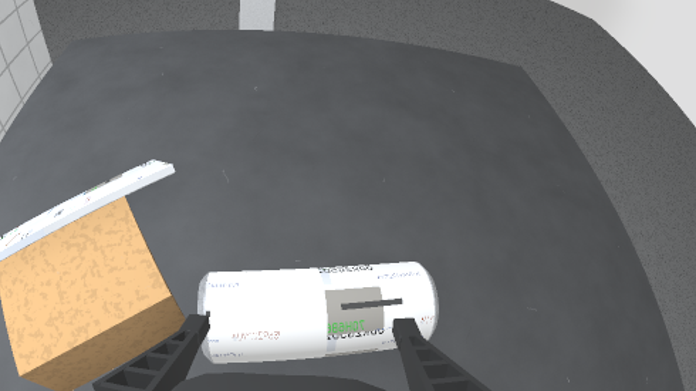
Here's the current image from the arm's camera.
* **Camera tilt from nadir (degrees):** 40
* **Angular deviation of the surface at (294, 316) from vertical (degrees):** 68
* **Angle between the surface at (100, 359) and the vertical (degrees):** 0
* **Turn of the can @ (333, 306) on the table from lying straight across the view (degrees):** 10
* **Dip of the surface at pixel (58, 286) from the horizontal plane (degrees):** 0
